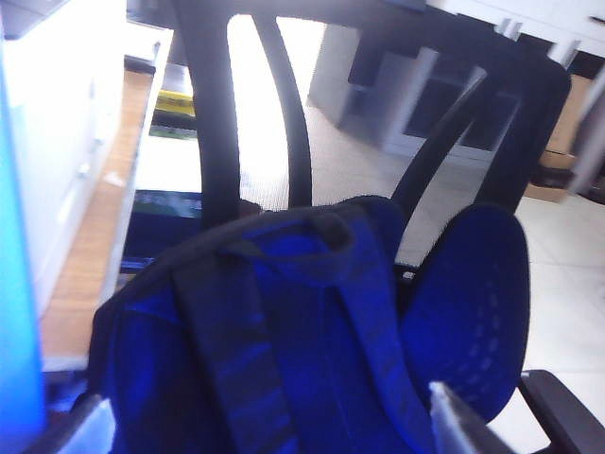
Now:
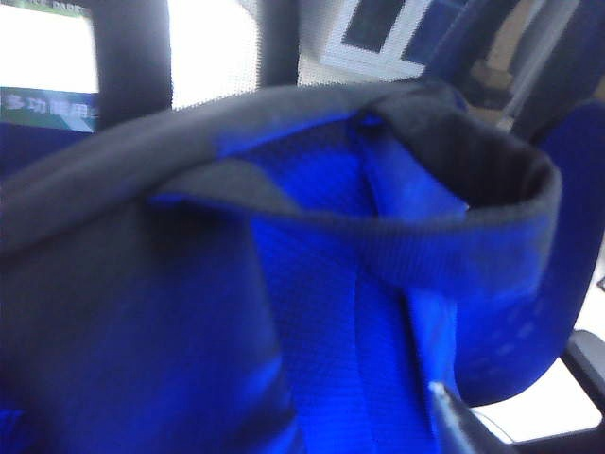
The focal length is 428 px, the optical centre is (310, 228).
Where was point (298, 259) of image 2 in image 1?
[270, 274]
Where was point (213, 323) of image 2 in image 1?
[232, 289]
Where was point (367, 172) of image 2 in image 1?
[307, 240]
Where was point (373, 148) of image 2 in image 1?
[309, 231]
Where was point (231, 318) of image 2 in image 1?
[239, 288]
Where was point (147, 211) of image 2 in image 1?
[214, 251]
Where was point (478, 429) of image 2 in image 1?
on the gripper
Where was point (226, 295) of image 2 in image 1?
[237, 280]
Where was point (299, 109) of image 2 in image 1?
[273, 216]
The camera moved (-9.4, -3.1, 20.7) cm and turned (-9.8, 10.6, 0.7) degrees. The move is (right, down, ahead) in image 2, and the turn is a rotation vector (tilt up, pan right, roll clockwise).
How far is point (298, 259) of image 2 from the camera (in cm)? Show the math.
Same point in image 1: (270, 274)
Lens distortion: small
Corrected for the turn = (270, 274) rotated by (9.8, -10.6, -0.7) degrees = (188, 202)
Parallax in x = 188 - 298 = -110 px
Pixels from centre = 188 - 310 = -122 px
Depth = (focal length * move right - pixels from centre * move ahead) / parallax = (428 * (-9.4) - (-122) * 20.7) / (-110) = (-4023.2 - (-2525.4)) / (-110) = -1497.8 / (-110) = 13.6 cm
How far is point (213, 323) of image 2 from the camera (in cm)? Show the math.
Same point in image 1: (232, 289)
Lens distortion: small
Corrected for the turn = (232, 289) rotated by (9.8, -10.6, -0.7) degrees = (148, 218)
Parallax in y = 218 - 323 = -105 px
Pixels from centre = 218 - 228 = -10 px
Depth = (focal length * move down - pixels from centre * move ahead) / parallax = (428 * (-3.1) - (-10) * 20.7) / (-105) = (-1326.8 - (-207)) / (-105) = -1119.8 / (-105) = 10.7 cm
